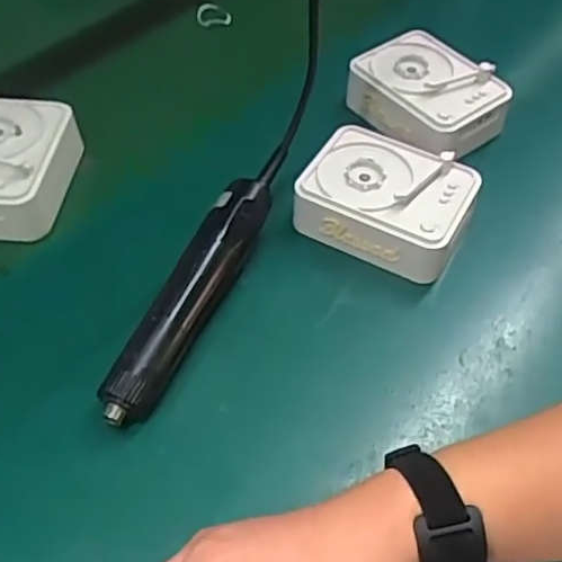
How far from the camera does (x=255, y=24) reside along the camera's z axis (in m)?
0.800

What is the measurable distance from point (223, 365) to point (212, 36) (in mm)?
457

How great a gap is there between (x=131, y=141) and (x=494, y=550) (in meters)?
0.634

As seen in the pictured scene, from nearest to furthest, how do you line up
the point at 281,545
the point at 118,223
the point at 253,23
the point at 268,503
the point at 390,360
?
the point at 281,545 → the point at 268,503 → the point at 390,360 → the point at 118,223 → the point at 253,23

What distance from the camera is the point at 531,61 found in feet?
3.550

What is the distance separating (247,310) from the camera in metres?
0.517

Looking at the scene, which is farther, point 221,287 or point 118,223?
point 118,223

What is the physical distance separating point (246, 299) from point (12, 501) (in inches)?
8.11

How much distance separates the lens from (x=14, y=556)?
1.317 ft

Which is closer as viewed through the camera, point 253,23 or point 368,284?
point 368,284

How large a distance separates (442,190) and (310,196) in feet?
0.331

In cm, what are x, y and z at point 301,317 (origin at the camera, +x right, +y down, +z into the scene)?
(1.5, 2.7, 51.8)

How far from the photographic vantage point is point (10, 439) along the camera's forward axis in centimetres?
44.9

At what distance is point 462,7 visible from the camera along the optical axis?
0.902m

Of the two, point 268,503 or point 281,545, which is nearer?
point 281,545

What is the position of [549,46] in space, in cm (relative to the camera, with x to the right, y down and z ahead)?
(41.4, -36.1, 107.2)

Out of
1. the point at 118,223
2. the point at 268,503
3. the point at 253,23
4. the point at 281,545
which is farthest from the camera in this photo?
the point at 253,23

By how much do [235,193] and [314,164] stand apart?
0.068 m

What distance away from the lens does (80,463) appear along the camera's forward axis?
437 mm

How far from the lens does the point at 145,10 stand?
790 millimetres

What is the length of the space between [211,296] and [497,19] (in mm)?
677

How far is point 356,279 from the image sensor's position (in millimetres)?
539

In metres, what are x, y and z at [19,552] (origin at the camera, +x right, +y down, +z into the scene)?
(-0.149, 0.156, 0.403)
